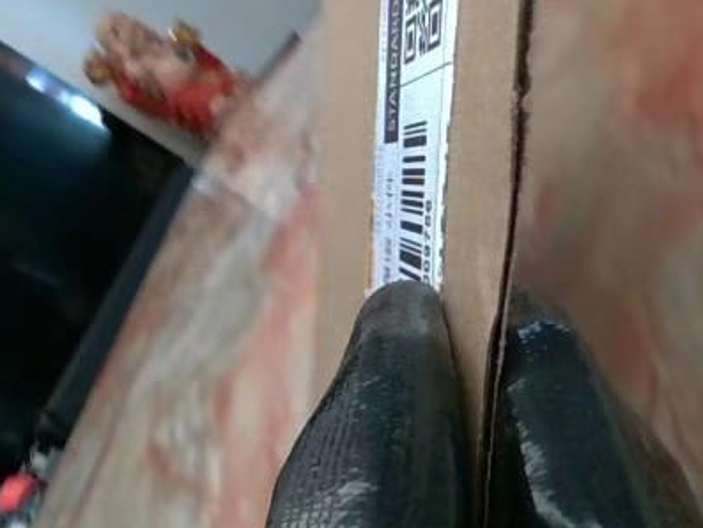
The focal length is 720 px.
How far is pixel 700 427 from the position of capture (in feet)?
0.452

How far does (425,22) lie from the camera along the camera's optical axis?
120 mm

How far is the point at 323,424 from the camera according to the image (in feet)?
0.214

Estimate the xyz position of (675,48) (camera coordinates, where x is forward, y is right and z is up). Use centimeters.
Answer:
(21.3, 9.9, 6.5)

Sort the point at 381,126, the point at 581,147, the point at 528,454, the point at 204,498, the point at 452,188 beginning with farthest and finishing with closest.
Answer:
the point at 204,498, the point at 581,147, the point at 381,126, the point at 452,188, the point at 528,454

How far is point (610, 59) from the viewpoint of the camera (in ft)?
0.796

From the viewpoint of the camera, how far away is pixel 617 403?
0.210 ft

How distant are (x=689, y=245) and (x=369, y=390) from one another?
12.8 centimetres

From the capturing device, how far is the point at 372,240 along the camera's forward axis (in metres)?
0.144

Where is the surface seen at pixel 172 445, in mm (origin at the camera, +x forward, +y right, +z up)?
(505, -122, -126)

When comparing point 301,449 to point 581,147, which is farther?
point 581,147

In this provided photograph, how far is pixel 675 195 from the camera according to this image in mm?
178

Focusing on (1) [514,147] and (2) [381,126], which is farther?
(2) [381,126]

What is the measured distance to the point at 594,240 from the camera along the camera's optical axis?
0.640 ft

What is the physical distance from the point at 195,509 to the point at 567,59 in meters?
0.292

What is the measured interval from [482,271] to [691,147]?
13.2 centimetres

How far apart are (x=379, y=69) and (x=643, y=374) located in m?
0.089

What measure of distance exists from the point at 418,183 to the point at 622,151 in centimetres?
11.4

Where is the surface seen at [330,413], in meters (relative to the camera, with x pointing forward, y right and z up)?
(0.066, -0.002, -0.014)

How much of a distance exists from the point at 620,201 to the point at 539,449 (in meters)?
0.152

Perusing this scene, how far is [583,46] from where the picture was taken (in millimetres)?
266

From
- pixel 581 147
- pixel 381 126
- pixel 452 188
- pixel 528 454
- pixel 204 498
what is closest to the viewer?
pixel 528 454

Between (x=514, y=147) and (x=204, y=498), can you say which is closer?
(x=514, y=147)
